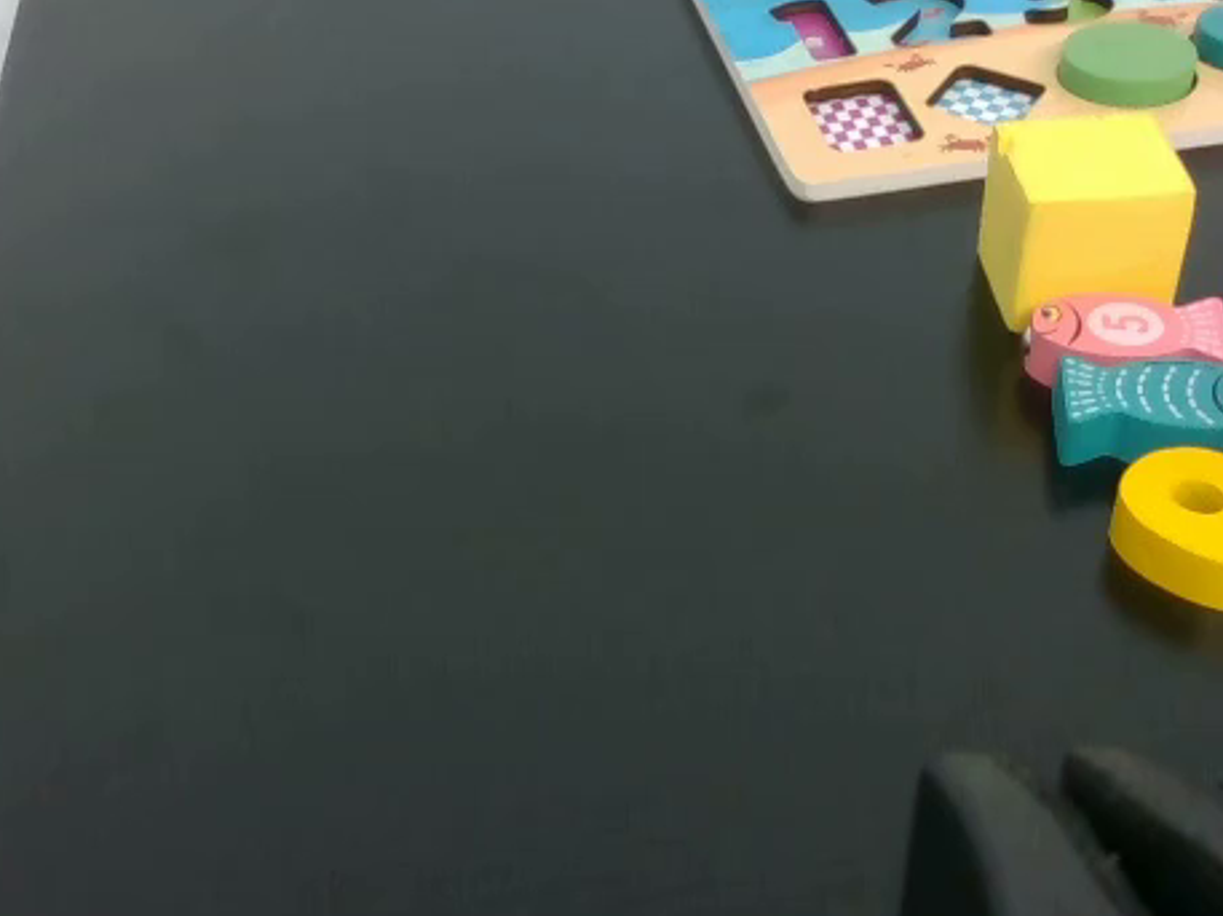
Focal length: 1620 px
Question: Is the yellow wooden block located at [1090, 194] less than 10 centimeters in width? Return a boolean.
Answer: true

Question: Down or up in the picture: which way must the yellow wooden block located at [1090, 194] go to end up at the board located at [887, 20]?
Answer: up

Question: right or left: to end up in the horizontal centre of the frame, which way does the board located at [887, 20] move?
Answer: left

Question: answer left or right: which way must the yellow wooden block located at [1090, 194] move to be horizontally centred in the image?
Answer: left

